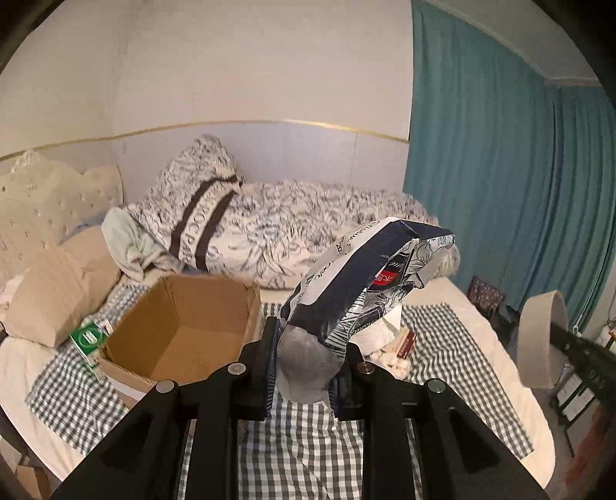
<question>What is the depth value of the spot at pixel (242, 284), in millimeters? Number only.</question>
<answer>468</answer>
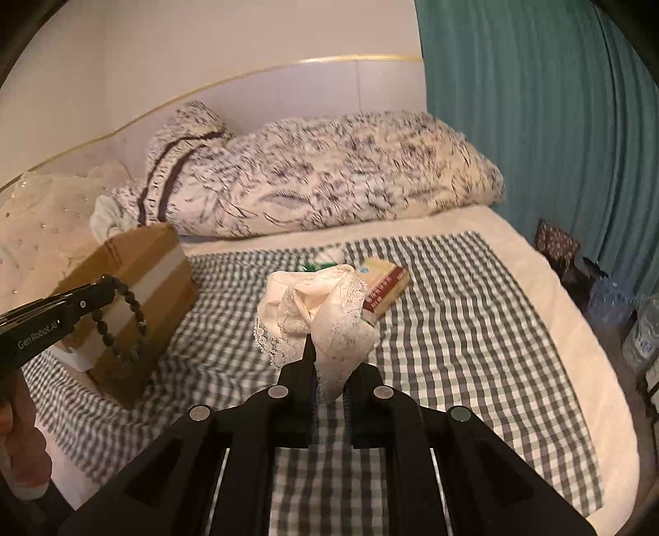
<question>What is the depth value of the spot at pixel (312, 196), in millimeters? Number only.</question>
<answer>574</answer>
